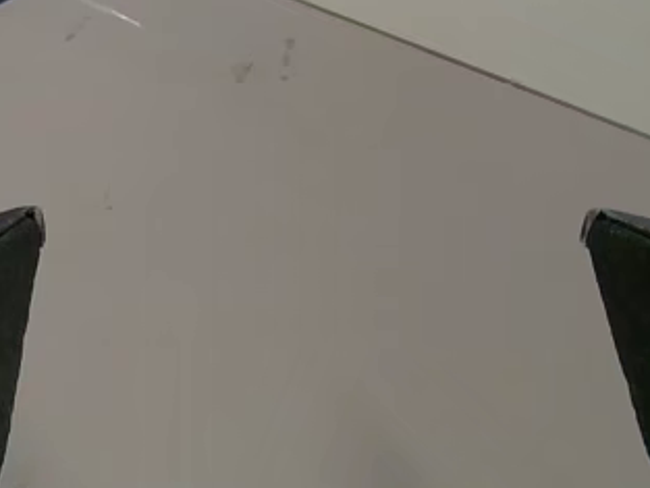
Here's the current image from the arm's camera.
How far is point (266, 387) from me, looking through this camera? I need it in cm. 17.3 cm.
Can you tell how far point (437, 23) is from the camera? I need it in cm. 33.3 cm.
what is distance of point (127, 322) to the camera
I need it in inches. 6.9 in.
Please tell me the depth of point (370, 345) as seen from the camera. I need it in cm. 18.9 cm.
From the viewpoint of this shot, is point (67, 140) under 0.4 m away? Yes.
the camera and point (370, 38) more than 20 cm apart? Yes.
